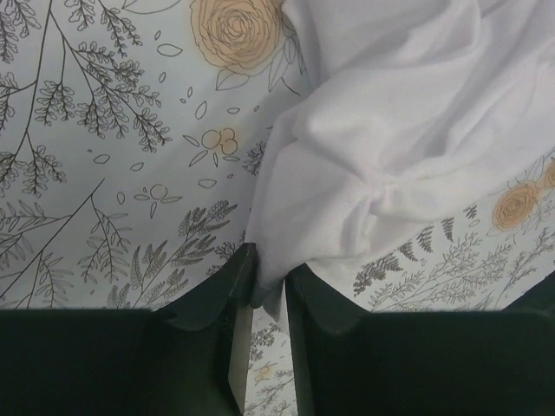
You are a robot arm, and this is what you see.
[request] What's farther from the viewpoint: the point at x=156, y=308 or the point at x=532, y=258?
(A) the point at x=156, y=308
(B) the point at x=532, y=258
[reply] B
[request] What is the direct line distance between the point at x=408, y=72 and the point at x=272, y=30?
(A) 20.5 centimeters
(B) 11.6 centimeters
(C) 6.5 centimeters
[reply] C
[request] Which of these is closer to the viewer: the point at x=272, y=30 or the point at x=429, y=53?
(A) the point at x=272, y=30
(B) the point at x=429, y=53
[reply] B
[request] If you stretched a string from the point at x=156, y=308 straight to the point at x=532, y=258, how long would it be?
(A) 30.9 centimeters
(B) 171.8 centimeters
(C) 97.0 centimeters
(D) 54.7 centimeters
[reply] A
[request] Pick the nearer of the point at x=456, y=303 and the point at x=182, y=63.
(A) the point at x=456, y=303
(B) the point at x=182, y=63
[reply] B
[request] what depth is the point at x=408, y=72 at
(A) 2.7 centimeters
(B) 5.6 centimeters
(C) 11.5 centimeters
(D) 23.4 centimeters
[reply] C
[request] Distance from the point at x=456, y=303 to the point at x=429, y=53?
(A) 9.8 centimeters
(B) 24.0 centimeters
(C) 15.3 centimeters
[reply] B
